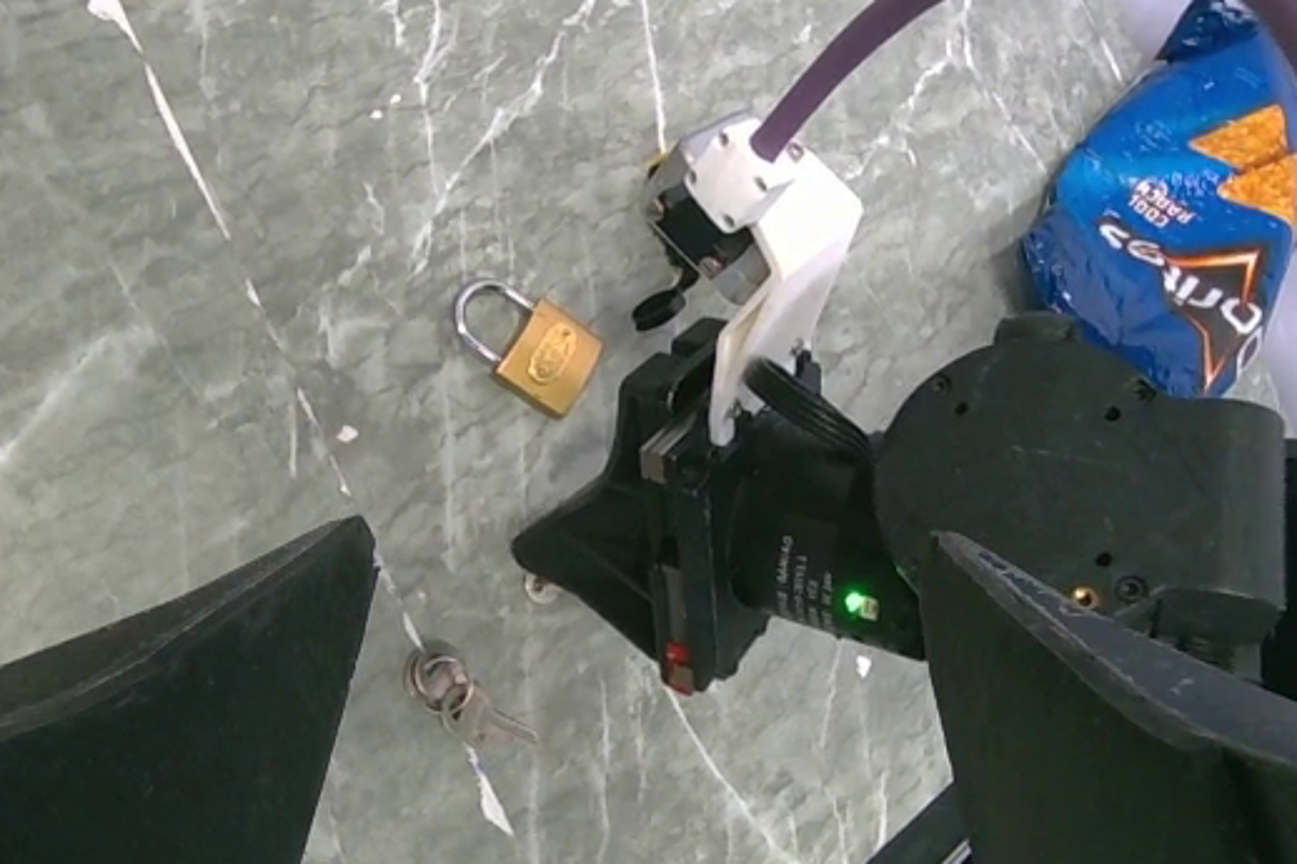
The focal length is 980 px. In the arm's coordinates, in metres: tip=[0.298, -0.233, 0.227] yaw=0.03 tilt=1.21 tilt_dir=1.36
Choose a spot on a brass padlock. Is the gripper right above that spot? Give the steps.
Brass padlock: at (549, 364)
Spot straight below the gripper: (329, 624)
Offset right in the image ≈ 0.067 m
Offset up in the image ≈ 0.100 m
Image right, in the arm's axes = (cos(yaw), sin(yaw)) = (cos(0.03), sin(0.03)) = (1.000, 0.030)
Image up, in the arm's axes = (-sin(yaw), cos(yaw)) = (-0.030, 1.000)
Move = offset right × image right + offset up × image up = 0.067 × (1.000, 0.030) + 0.100 × (-0.030, 1.000) = (0.064, 0.102) m
New position = tip + move = (0.298, -0.233) + (0.064, 0.102) = (0.362, -0.131) m
Length of the move = √(0.064² + 0.102²) = 0.120 m
Lined up (within 0.02 m)? 0.120 ≥ 0.02, so no
